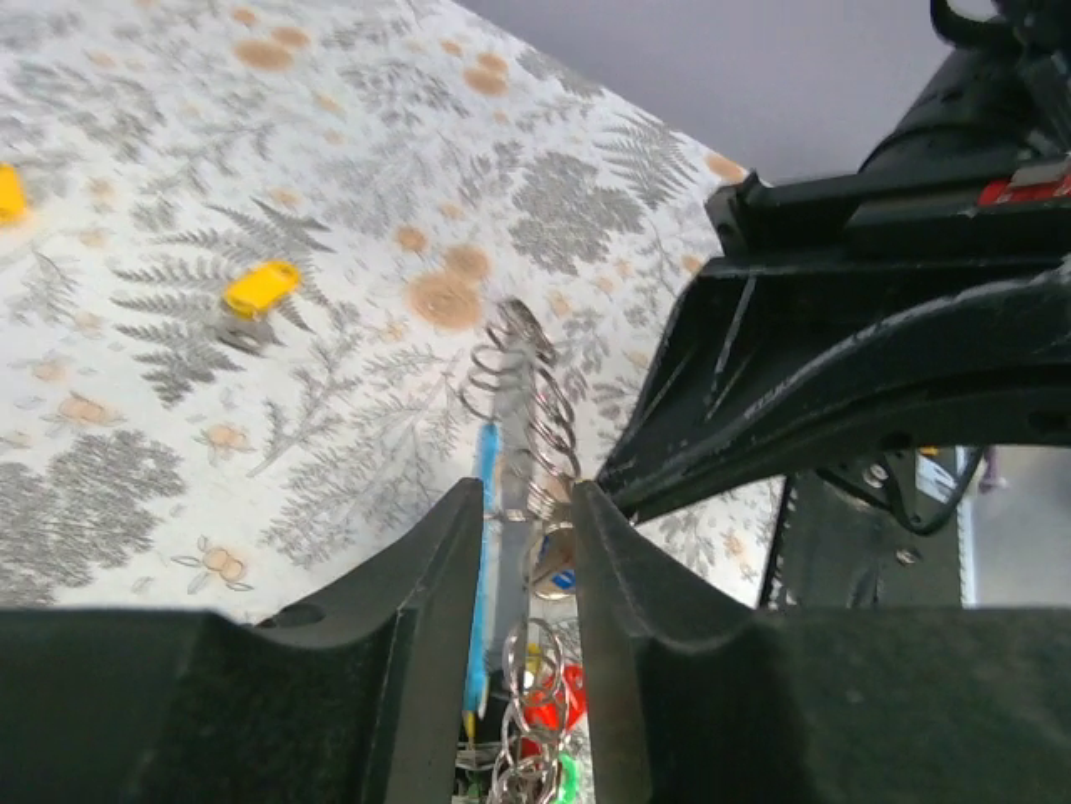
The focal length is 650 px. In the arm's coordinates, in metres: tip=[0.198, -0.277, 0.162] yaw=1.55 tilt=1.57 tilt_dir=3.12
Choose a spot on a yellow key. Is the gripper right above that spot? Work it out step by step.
Yellow key: at (273, 280)
Going straight down, the gripper lands at: (406, 684)
Gap right in the image ≈ -0.099 m
Gap up in the image ≈ 0.198 m
Image right, in the arm's axes = (cos(yaw), sin(yaw)) = (cos(1.55), sin(1.55)) = (0.021, 1.000)
Image up, in the arm's axes = (-sin(yaw), cos(yaw)) = (-1.000, 0.021)
Move = gap right × image right + gap up × image up = -0.099 × (0.021, 1.000) + 0.198 × (-1.000, 0.021) = (-0.200, -0.095) m
New position = tip + move = (0.198, -0.277) + (-0.200, -0.095) = (-0.002, -0.372) m
Distance to move = √((-0.200)² + (-0.095)²) = 0.221 m
Lined up (within 0.02 m)? 0.221 ≥ 0.02, so no
